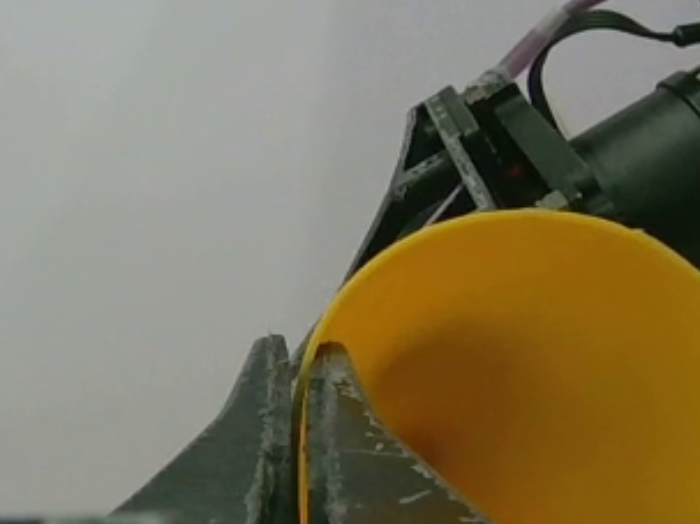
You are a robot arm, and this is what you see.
Q: Measured from the camera, is the surface at (x=393, y=502) farther than the bowl at (x=567, y=391)?
1: Yes 2: No
A: 2
Q: Need to know if the surface at (x=84, y=199) is further from the camera than the surface at (x=583, y=49).
1: Yes 2: No
A: 2
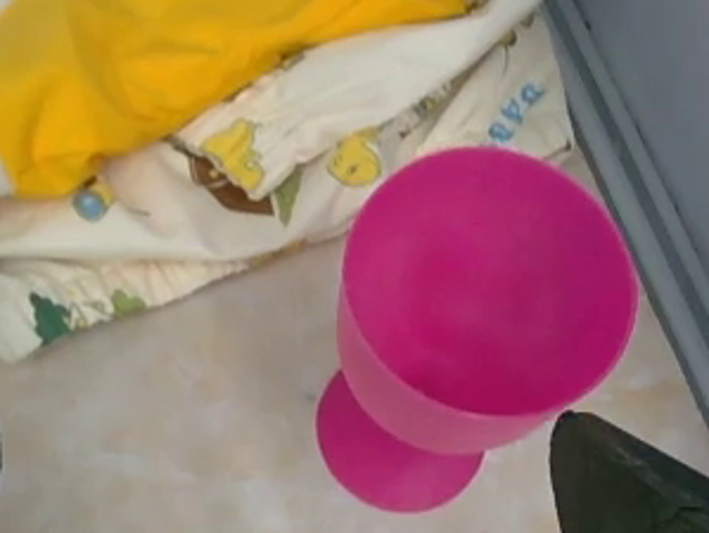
Q: Measured from the camera, is the surface at (x=418, y=429) farther than the surface at (x=404, y=470)?
1: No 2: Yes
A: 1
Q: Need to know if the folded yellow cloth at (x=252, y=5) is further from the camera than the surface at (x=380, y=271).
1: No 2: Yes
A: 2
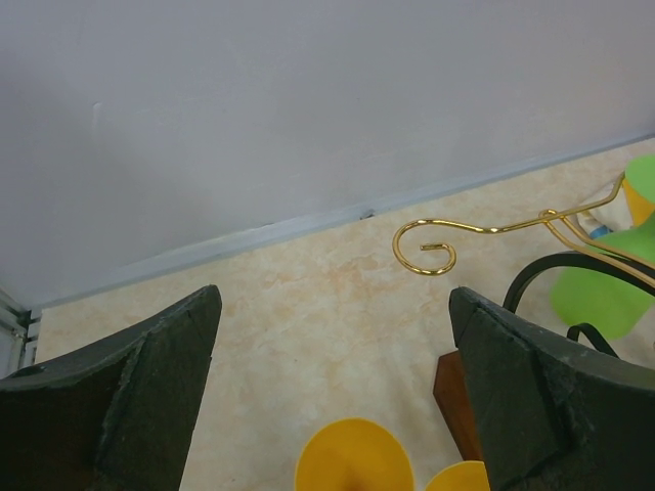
Q: Measured from the camera, is the surface at (x=164, y=77) farther than the surface at (x=208, y=188)?
1: Yes 2: No
A: 2
Q: Need to know if the surface at (x=206, y=203) is further from the camera than the surface at (x=270, y=16).
1: Yes 2: No
A: 1
